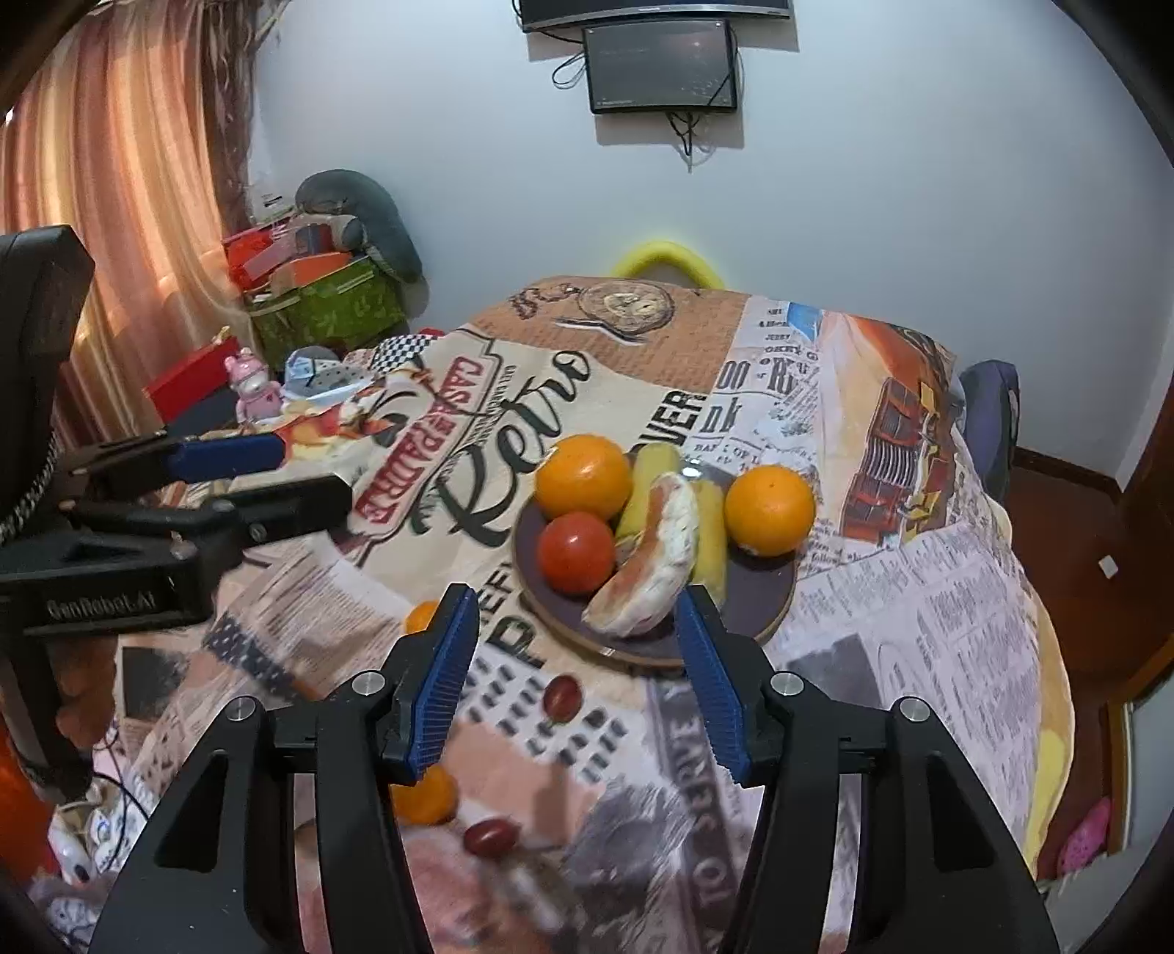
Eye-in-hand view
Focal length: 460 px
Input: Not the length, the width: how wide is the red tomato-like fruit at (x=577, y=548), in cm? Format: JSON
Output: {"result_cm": 4.4}
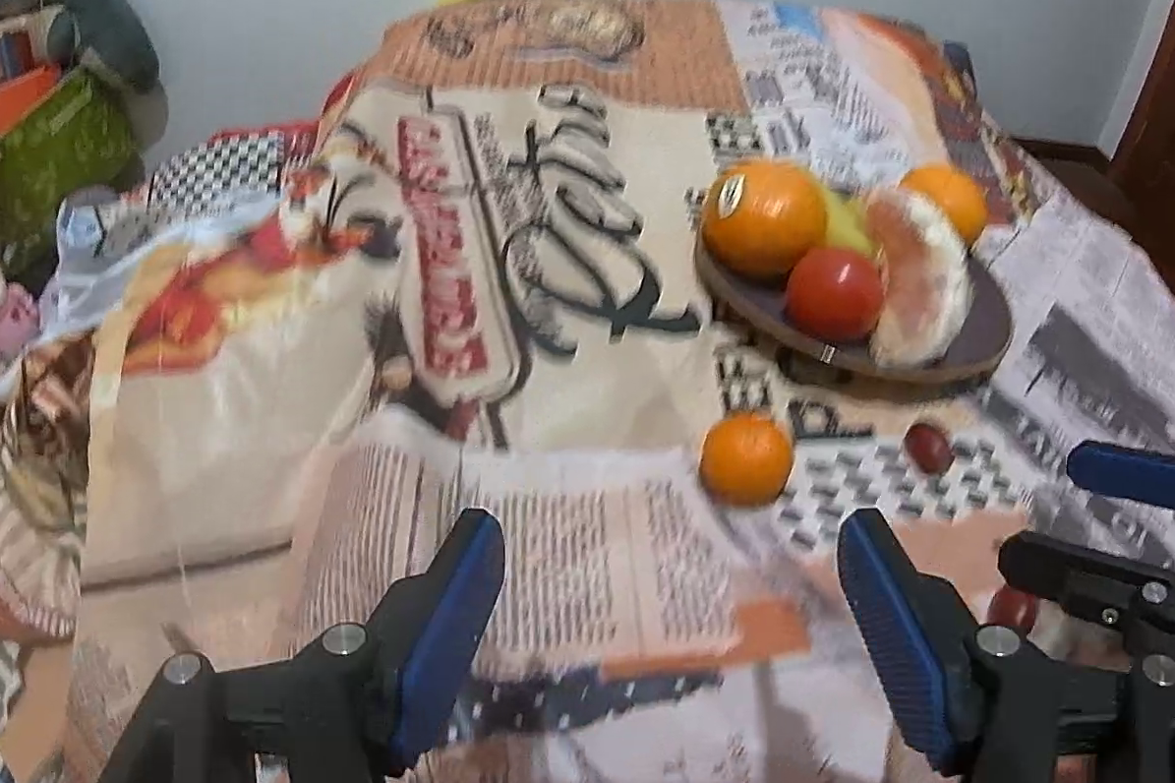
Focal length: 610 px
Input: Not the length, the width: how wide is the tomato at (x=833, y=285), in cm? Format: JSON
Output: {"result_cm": 4.7}
